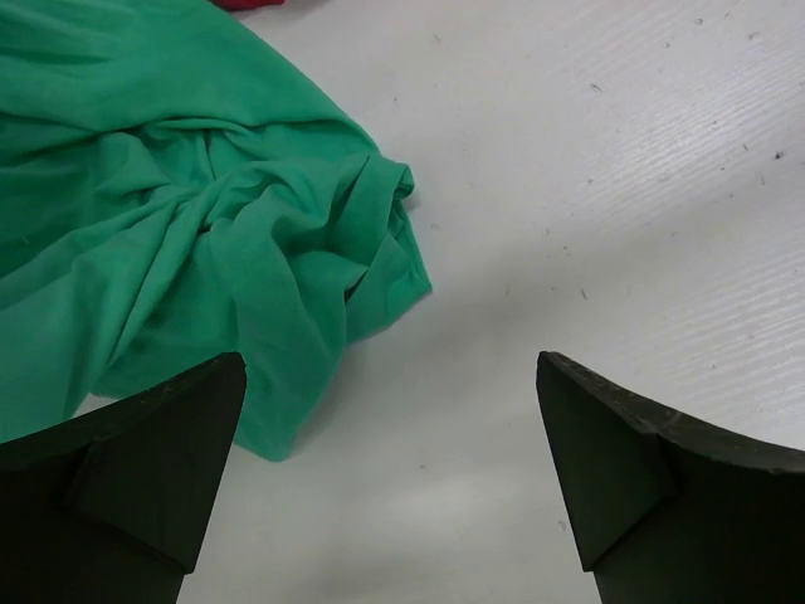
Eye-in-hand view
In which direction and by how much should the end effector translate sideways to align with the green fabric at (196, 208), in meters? Probably 0.088 meters to the left.
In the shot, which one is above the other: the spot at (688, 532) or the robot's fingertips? The robot's fingertips appear above the spot at (688, 532) in the shot.
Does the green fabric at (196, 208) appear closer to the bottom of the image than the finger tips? No.
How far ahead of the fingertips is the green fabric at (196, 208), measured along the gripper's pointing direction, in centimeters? 9.2 centimeters from the fingertips.
